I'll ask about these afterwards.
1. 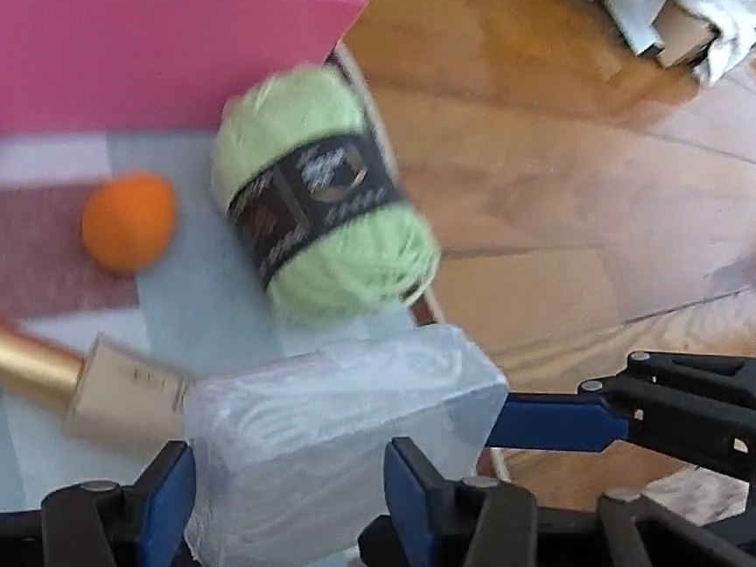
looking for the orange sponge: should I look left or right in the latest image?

Left.

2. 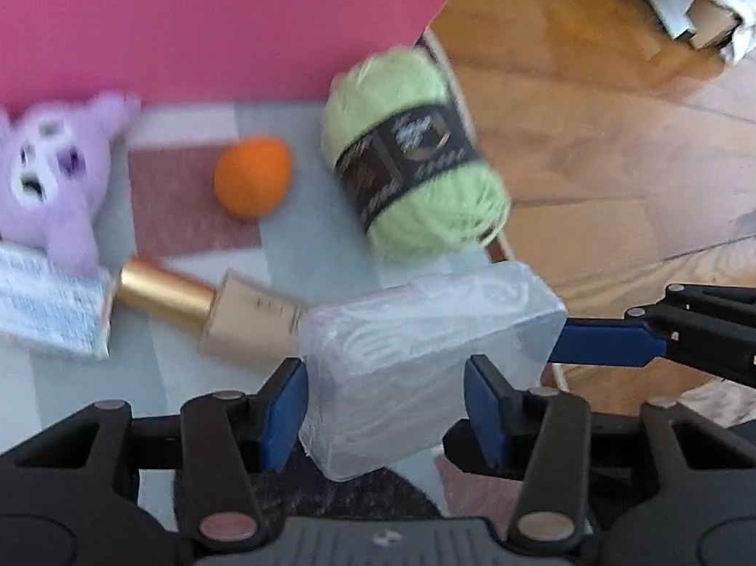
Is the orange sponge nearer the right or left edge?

Left.

